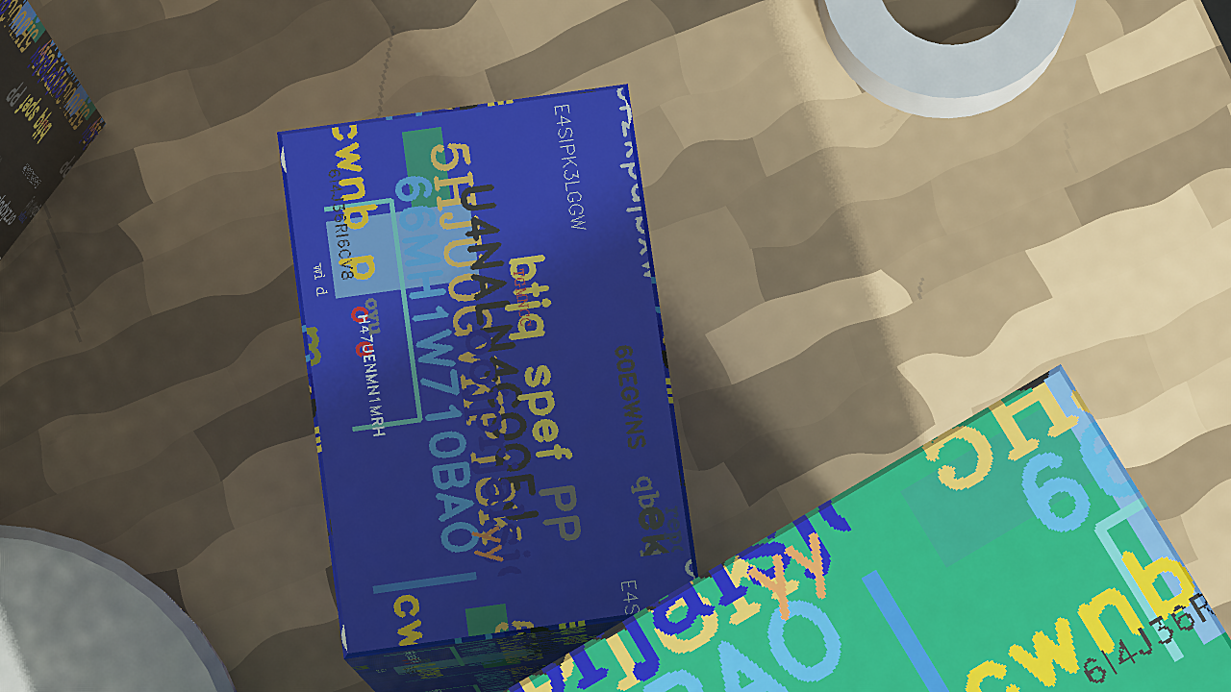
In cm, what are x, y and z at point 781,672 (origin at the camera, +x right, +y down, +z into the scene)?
(2.2, 4.4, 50.9)

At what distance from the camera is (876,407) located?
2.672 ft

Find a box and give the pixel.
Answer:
[486, 384]

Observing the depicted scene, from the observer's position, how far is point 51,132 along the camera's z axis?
2.602ft

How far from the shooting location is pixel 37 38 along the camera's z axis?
74.3 centimetres

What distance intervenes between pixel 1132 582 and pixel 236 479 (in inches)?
13.35

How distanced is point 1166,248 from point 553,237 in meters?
0.222

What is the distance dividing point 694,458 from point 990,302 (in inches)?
2.86

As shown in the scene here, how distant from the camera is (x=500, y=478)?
0.634m

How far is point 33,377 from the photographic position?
32.19 inches

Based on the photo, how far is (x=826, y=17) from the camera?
81.6 cm

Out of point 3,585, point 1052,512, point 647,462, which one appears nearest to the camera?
point 1052,512

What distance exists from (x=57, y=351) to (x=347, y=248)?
7.65 inches

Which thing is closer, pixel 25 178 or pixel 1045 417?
pixel 1045 417

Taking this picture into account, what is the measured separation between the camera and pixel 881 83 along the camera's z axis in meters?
0.811

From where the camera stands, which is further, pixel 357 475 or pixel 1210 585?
pixel 1210 585

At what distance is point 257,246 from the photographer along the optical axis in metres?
0.822

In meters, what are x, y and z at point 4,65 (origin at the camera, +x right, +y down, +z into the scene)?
(-0.119, -0.055, 0.736)
